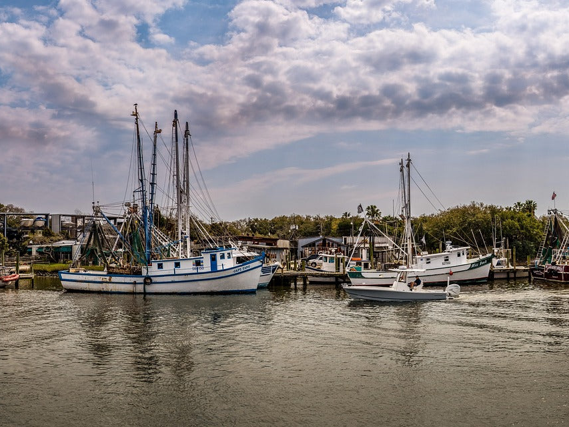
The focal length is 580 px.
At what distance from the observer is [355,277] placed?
1975 inches

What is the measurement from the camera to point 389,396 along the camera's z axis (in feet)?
60.0

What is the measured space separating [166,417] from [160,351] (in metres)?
9.22

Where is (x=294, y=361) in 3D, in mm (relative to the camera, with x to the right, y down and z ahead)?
(410, 5962, 23389)

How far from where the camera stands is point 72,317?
37.4 metres

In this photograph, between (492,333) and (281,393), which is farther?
(492,333)

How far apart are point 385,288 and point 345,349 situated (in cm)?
1660

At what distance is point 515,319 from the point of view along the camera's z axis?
32921 mm

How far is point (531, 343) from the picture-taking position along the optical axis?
25831 mm

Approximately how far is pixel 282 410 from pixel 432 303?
2533 centimetres

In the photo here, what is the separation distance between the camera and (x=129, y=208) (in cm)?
6116

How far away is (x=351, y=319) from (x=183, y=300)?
56.9ft

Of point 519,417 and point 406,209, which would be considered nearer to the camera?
point 519,417

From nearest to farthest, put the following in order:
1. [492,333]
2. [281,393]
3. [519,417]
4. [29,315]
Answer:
1. [519,417]
2. [281,393]
3. [492,333]
4. [29,315]

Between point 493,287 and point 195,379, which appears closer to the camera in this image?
point 195,379

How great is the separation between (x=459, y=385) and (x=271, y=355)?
8.24 meters

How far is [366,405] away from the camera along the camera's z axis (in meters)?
17.5

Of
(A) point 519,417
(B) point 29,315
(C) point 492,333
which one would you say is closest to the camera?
(A) point 519,417

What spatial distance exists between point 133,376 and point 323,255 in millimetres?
48647

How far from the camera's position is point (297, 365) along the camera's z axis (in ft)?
74.5

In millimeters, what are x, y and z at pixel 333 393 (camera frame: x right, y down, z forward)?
(1585, 5860, 18785)

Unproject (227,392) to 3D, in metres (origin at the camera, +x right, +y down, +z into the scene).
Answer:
(-1.87, 5.86, 19.02)

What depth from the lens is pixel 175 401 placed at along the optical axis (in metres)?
18.2
